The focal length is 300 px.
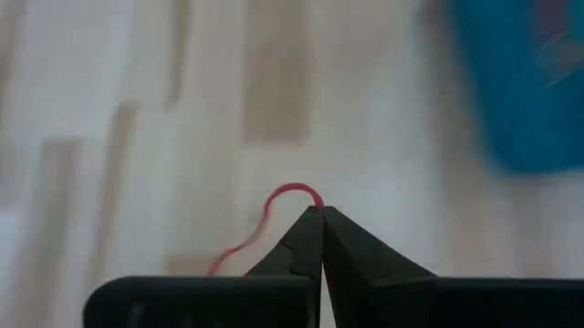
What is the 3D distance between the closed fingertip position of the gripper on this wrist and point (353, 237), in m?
0.031

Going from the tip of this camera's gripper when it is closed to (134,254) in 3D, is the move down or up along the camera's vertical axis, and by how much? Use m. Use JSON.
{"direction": "down", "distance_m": 0.036}

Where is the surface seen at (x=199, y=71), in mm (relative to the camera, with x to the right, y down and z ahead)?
(-67, -68, 211)

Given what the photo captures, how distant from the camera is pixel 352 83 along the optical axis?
0.702 ft

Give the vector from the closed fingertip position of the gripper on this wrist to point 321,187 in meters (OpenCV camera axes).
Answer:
(0.008, -0.005, 0.086)

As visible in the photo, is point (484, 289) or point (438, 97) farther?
point (438, 97)

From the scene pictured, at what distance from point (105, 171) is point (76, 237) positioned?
0.043m

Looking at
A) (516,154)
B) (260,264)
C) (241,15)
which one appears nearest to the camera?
(260,264)

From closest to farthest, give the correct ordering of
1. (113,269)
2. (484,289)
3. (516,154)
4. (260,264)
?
(484,289) → (260,264) → (113,269) → (516,154)

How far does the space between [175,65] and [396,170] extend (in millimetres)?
171

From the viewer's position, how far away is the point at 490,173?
203mm

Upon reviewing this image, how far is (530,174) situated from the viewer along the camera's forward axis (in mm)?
195

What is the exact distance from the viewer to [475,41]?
218 millimetres

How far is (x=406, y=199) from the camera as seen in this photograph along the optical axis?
196mm

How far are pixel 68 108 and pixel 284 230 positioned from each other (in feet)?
0.552

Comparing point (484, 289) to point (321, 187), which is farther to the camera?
point (321, 187)

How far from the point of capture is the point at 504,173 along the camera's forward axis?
20.3cm

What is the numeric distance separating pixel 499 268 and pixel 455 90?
12.5 cm

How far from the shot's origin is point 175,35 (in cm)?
21.7

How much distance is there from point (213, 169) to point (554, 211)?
22.9cm

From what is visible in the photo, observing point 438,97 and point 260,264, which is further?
point 438,97

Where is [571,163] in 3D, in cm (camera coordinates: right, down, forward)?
(18.4, -0.2, 19.5)

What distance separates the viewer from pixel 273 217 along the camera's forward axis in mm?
189

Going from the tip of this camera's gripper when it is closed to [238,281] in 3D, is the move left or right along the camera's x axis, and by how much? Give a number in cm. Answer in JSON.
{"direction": "left", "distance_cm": 1.7}

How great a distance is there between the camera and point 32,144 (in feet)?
0.636

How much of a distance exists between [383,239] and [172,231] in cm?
13.3

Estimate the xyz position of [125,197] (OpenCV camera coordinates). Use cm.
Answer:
(-10.7, 2.0, 18.8)
